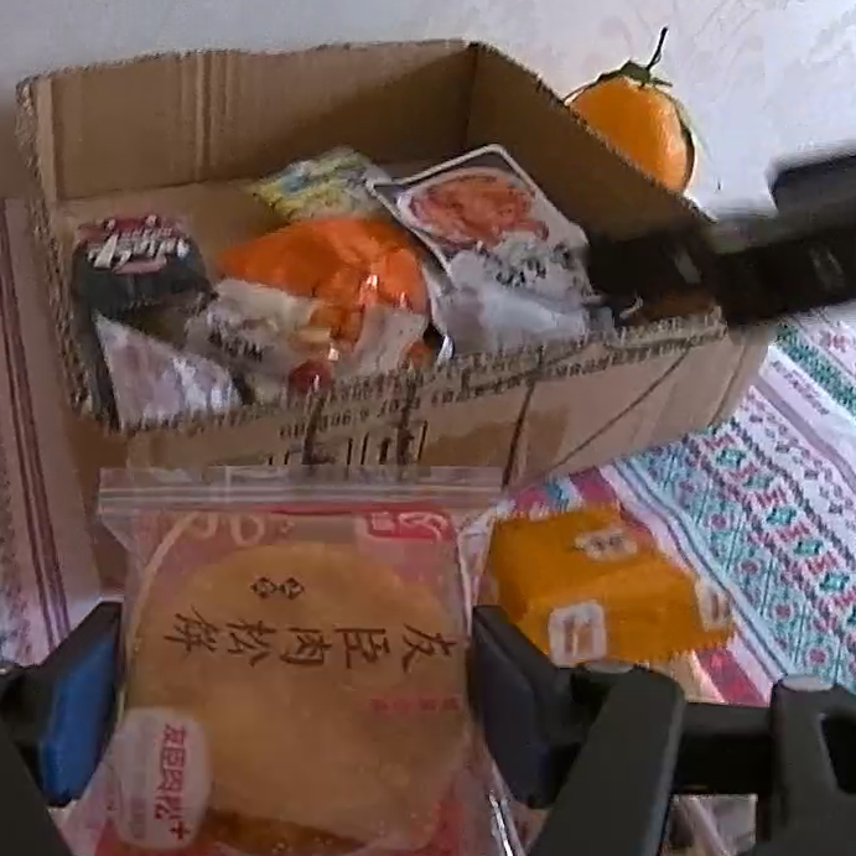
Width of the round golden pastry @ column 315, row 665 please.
1.9 in.
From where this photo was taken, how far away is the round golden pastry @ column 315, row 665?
5.1 in.
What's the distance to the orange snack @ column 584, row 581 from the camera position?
9.2 in.
